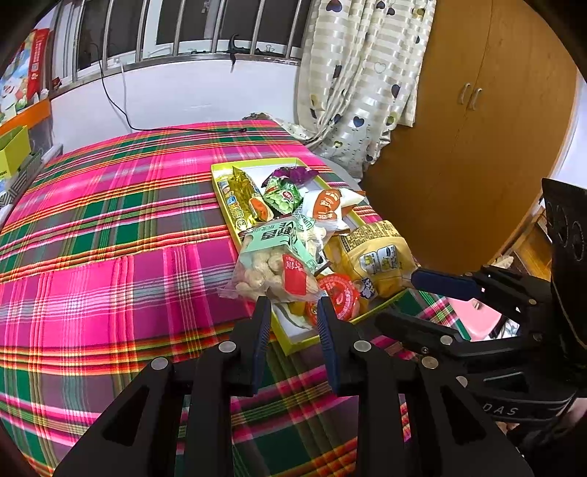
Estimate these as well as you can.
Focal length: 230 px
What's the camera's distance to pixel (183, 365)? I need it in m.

Estimated at 0.069 m.

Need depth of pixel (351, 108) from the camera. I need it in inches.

Estimated at 30.0 in.

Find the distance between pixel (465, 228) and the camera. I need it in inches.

Somewhere near 27.0 in.

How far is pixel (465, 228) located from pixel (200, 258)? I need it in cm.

Roughly 90.0 cm.

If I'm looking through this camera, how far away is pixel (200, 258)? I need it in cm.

That's 23.5 cm.

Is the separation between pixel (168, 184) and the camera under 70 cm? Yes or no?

yes

